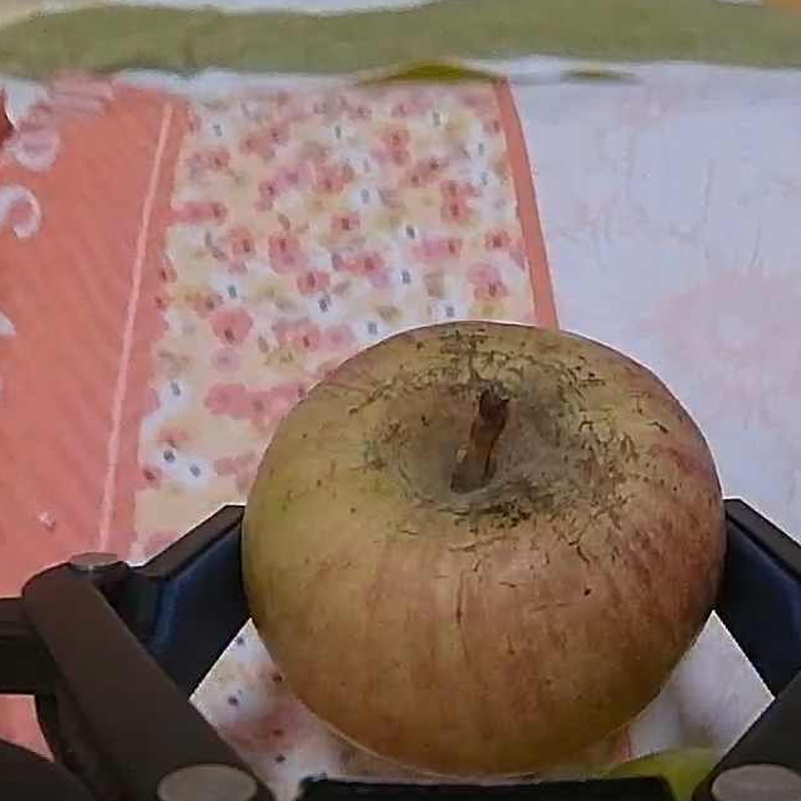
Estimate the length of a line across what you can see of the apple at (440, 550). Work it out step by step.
Real size ≈ 6.5 cm
Edge pixels: (242, 550), (723, 550)
Size in the image = 723 − 242 = 481 px
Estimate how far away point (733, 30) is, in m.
0.616
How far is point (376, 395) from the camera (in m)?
0.129
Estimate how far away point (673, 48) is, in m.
0.606
